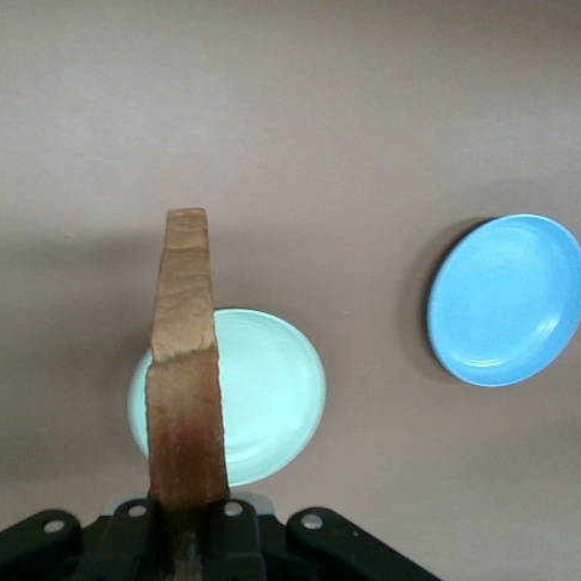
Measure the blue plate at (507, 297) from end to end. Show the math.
Physical size ≈ 20.3 cm
Edge pixels: (443, 364), (572, 236)
Apparent size = √((572 − 443)² + (364 − 236)²) = 182 px
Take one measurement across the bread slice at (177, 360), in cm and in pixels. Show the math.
Physical size ≈ 1.6 cm
Edge pixels: (152, 362), (217, 357)
Apparent size = √((217 − 152)² + (362 − 357)²) = 65 px
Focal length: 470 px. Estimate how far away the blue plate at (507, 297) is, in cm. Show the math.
Distance from the camera = focal length × physical size ÷ apparent size = 470 × 20.3 ÷ 182 = 52.4 cm
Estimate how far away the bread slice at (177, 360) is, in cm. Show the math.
Distance from the camera = focal length × physical size ÷ apparent size = 470 × 1.6 ÷ 65 = 11.6 cm
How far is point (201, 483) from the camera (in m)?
0.115
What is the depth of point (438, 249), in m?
0.514
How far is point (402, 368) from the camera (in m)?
0.541
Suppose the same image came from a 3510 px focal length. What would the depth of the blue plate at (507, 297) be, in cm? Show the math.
Distance from the camera = focal length × physical size ÷ apparent size = 3510 × 20.3 ÷ 182 = 391.5 cm
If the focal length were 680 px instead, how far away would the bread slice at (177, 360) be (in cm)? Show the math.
Distance from the camera = focal length × physical size ÷ apparent size = 680 × 1.6 ÷ 65 = 16.7 cm
